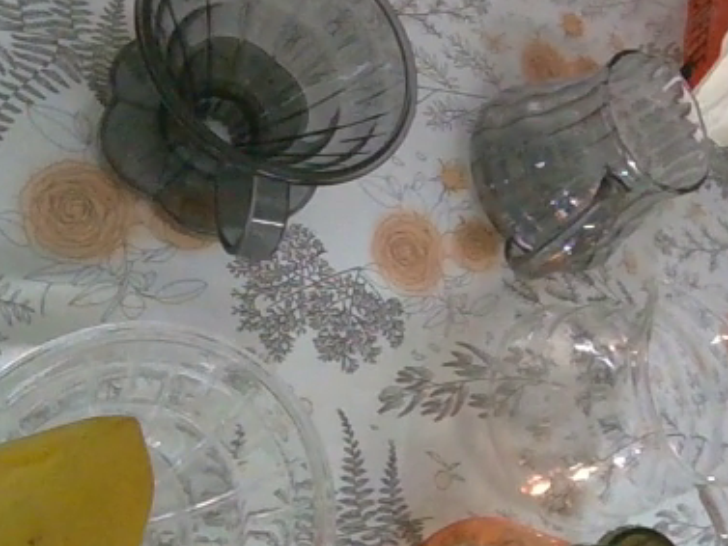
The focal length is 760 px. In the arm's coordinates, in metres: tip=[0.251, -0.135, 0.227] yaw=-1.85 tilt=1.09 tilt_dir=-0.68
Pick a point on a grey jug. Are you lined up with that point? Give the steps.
Grey jug: pixel (578, 161)
Where the gripper would land if lowered vertically: (81, 529)
Error right in the image ≈ 0.168 m
Error up in the image ≈ 0.159 m
Image right, in the arm's axes = (cos(yaw), sin(yaw)) = (cos(-1.85), sin(-1.85)) = (-0.276, -0.961)
Image up, in the arm's axes = (-sin(yaw), cos(yaw)) = (0.961, -0.276)
Move = error right * image right + error up * image up = 0.168 * (-0.276, -0.961) + 0.159 * (0.961, -0.276) = (0.106, -0.205) m
New position = tip + move = (0.251, -0.135) + (0.106, -0.205) = (0.357, -0.340) m
Distance to move = sqrt(0.106^2 + (-0.205)^2) = 0.231 m
Lined up (within 0.02 m)? 0.231 >= 0.02, so no
